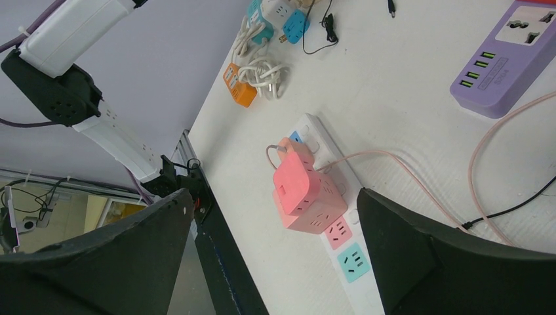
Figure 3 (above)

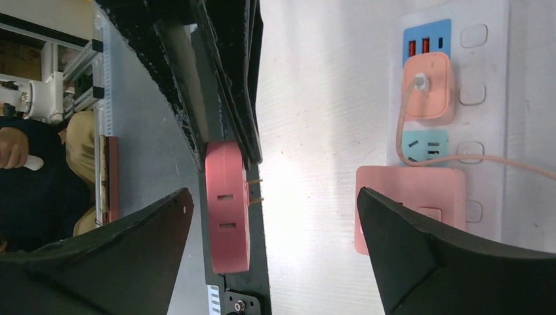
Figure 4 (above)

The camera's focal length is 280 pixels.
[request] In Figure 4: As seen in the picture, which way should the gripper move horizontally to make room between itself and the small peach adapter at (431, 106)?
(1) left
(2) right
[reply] 1
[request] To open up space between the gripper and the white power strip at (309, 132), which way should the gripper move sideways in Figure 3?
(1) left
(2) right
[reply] 1
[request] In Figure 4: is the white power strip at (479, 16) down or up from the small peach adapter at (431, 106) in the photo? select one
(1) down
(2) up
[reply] 2
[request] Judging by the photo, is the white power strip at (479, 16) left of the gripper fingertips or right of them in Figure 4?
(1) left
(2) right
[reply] 2
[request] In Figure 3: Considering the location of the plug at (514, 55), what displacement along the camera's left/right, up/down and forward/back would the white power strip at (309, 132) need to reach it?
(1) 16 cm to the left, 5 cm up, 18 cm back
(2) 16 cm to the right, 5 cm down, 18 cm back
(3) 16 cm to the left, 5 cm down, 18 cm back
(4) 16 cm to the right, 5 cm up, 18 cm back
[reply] 4
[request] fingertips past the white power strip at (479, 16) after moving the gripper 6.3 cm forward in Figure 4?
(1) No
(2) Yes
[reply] 1
